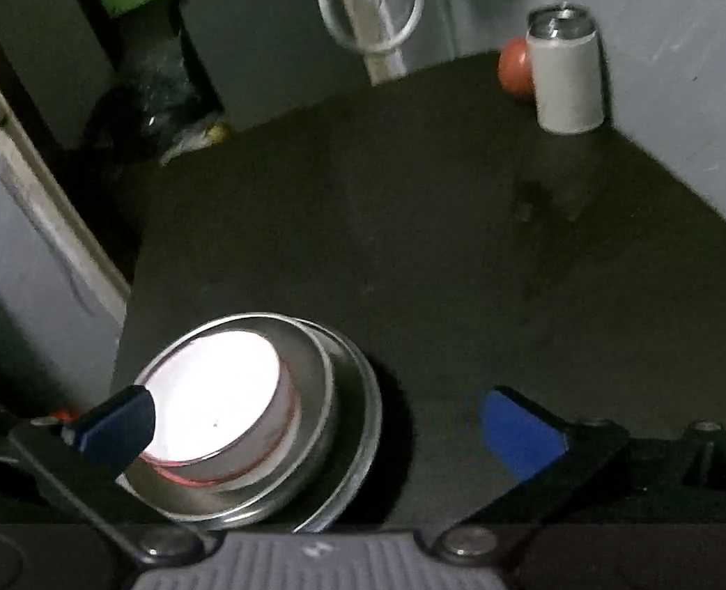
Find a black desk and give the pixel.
(488, 257)
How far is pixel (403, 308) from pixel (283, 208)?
Approx. 19.5 cm.
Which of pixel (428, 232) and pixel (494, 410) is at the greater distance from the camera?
Pixel (428, 232).
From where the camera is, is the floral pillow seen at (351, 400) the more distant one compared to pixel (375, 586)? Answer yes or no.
Not in frame.
